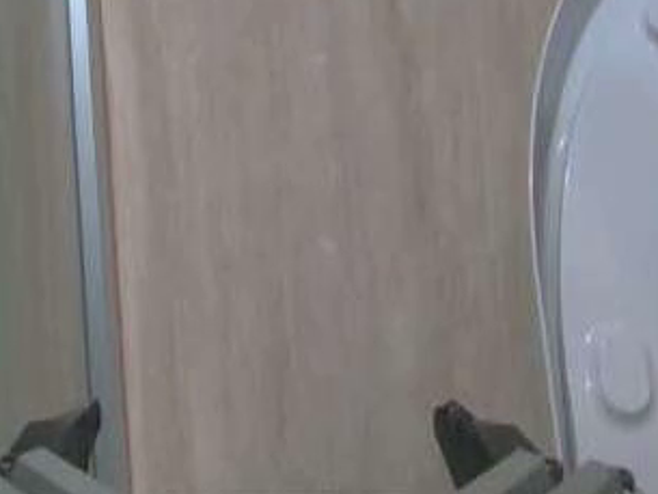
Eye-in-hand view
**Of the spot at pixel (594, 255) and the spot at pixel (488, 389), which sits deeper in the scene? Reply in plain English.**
The more distant is the spot at pixel (488, 389).

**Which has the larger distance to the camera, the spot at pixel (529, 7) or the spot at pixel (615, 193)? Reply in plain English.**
The spot at pixel (529, 7) is the farther one.

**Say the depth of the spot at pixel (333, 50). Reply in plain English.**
Around 80.2 centimeters.

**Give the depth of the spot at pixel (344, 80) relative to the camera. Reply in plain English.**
It's 80.1 centimeters away.

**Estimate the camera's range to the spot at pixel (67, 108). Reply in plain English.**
Depth: 78.0 centimeters.

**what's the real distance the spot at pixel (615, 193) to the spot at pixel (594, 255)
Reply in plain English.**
About 3.7 centimeters apart.

